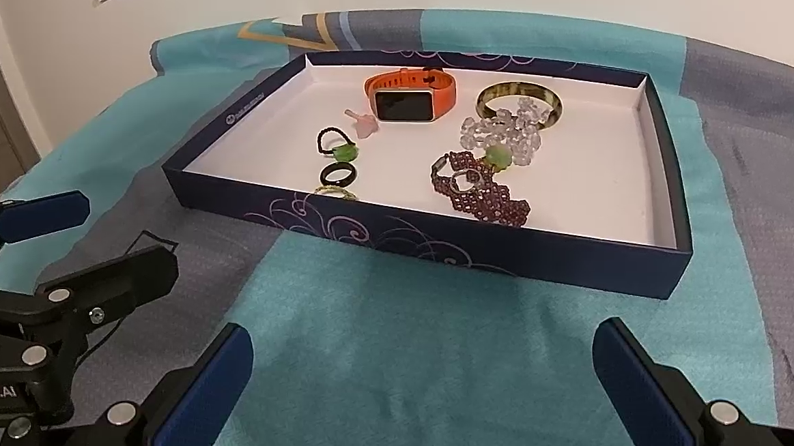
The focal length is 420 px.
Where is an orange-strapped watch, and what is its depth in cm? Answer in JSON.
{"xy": [411, 93], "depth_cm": 27.9}
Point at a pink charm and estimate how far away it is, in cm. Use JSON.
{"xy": [366, 121], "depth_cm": 28.4}
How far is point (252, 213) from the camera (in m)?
0.22
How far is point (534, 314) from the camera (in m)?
0.17
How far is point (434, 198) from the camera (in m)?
0.23
